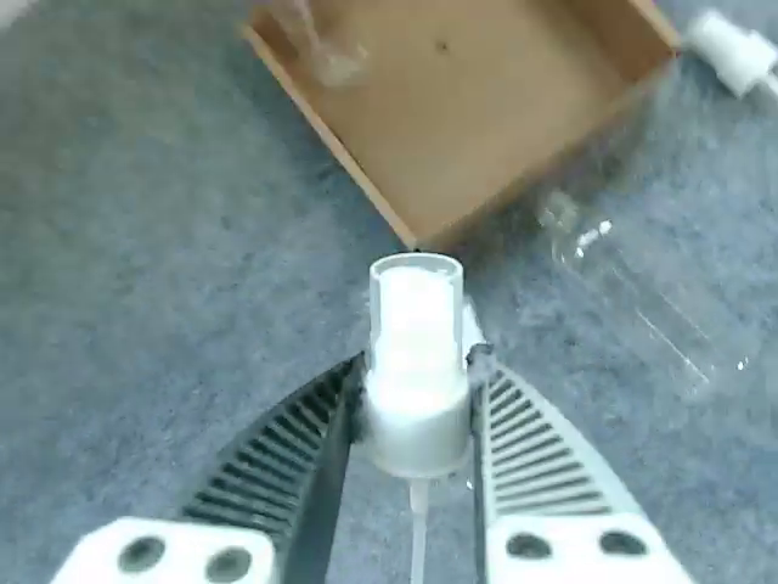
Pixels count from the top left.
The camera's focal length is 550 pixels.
Measured across, the bottle near (665,315) comes to 1.8 in.
The real-world length of the bottle near (665,315) comes to approximately 5.1 in.
From the shallow brown cardboard box near (479,91) to the bottle near (665,315) it is 6.0 in.
